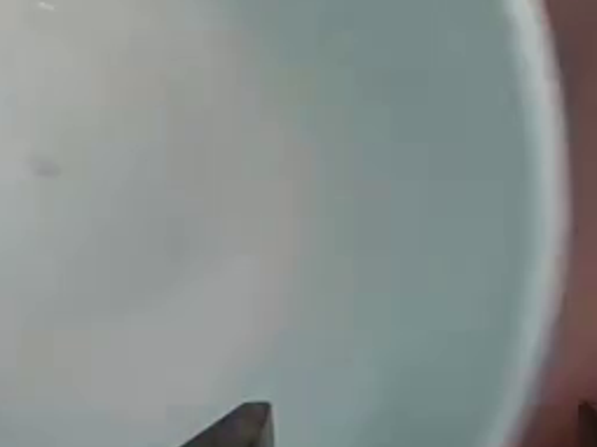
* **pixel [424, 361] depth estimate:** 14.8 centimetres
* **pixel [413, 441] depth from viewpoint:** 14.7 centimetres
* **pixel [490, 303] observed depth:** 14.4 centimetres
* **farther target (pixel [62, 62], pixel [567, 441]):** Pixel [567, 441]
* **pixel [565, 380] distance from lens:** 16.4 centimetres
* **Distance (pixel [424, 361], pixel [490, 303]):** 1.7 centimetres
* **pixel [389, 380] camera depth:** 14.9 centimetres
